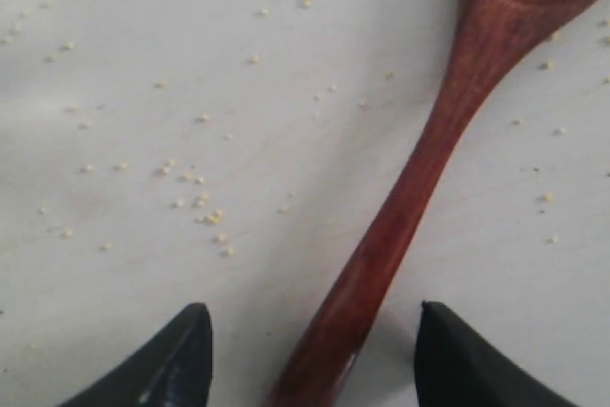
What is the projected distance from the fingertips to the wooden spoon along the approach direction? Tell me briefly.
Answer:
About 2.1 centimeters along the axis.
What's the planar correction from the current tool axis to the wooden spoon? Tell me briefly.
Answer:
Move the gripper 4.3 centimeters to the right and 7.1 centimeters up.
